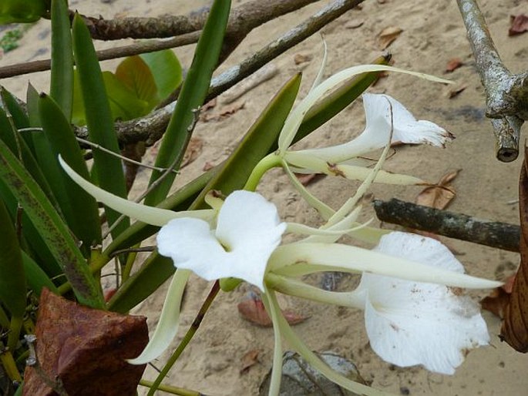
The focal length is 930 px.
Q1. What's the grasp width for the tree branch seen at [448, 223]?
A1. About 0.5 in

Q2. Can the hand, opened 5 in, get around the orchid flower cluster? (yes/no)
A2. No

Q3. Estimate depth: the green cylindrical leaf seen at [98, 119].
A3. About 20.1 in

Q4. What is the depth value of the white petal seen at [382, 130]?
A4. About 15.9 in

